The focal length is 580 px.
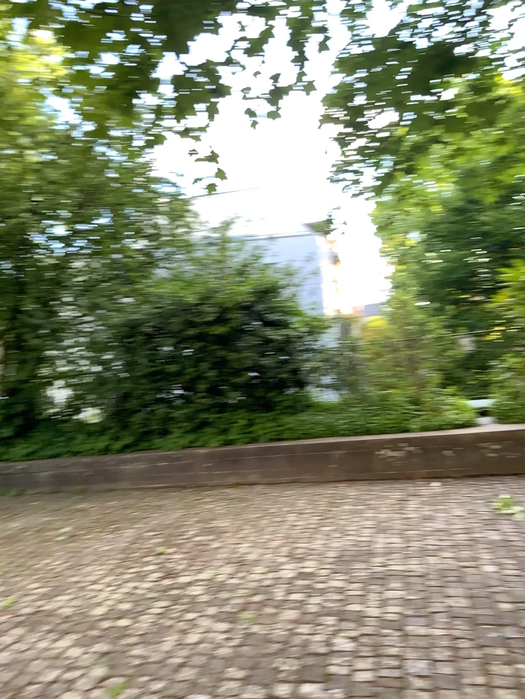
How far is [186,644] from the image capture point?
8.59 feet

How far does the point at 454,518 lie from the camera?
4082mm

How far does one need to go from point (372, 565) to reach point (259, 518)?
1.35 metres

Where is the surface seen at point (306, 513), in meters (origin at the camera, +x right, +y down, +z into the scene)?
(0.35, 1.35, 4.59)

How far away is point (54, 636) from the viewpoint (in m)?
2.78

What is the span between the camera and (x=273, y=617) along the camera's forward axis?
111 inches

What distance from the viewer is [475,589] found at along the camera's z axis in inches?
115

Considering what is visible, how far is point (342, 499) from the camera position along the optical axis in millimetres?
4957

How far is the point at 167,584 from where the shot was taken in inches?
130

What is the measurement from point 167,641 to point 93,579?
0.98 meters

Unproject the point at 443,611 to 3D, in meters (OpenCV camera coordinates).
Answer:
(0.85, 1.27, 2.74)

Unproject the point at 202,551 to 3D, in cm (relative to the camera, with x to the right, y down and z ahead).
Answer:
(-39, 138, 383)

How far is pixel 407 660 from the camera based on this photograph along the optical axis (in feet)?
7.75

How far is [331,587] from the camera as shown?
3.10 metres
